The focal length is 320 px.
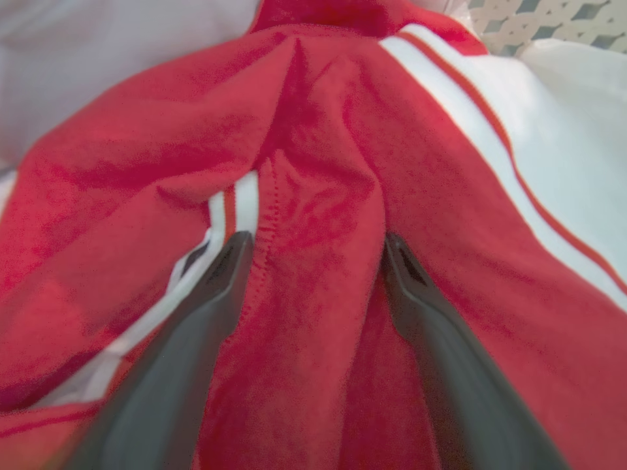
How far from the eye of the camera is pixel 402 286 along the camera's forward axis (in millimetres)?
84

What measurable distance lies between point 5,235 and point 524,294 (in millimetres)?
143

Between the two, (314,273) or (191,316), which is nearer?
(191,316)

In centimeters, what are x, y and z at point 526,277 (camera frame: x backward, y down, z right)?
(-9.2, 1.2, 6.1)

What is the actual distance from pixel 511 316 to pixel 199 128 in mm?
103

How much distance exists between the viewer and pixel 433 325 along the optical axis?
73 millimetres

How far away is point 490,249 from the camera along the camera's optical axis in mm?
93

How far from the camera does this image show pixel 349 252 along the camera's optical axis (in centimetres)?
9.5

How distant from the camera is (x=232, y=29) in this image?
97 millimetres

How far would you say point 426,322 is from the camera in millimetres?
75

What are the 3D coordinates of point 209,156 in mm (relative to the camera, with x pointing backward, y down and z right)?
(-94, -24, -31)

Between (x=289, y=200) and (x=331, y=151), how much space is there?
0.021 metres

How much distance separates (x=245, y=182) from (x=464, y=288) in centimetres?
7.5

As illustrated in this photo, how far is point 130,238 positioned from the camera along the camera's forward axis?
0.286 ft

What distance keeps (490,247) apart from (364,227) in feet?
0.120

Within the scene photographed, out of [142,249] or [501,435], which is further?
[142,249]

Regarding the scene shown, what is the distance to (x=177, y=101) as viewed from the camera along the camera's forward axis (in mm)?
89

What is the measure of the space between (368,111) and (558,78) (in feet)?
0.305

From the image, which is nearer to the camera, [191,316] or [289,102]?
[191,316]

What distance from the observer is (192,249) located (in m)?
0.101

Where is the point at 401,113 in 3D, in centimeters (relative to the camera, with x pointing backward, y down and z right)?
(-9.4, -3.6, 2.7)
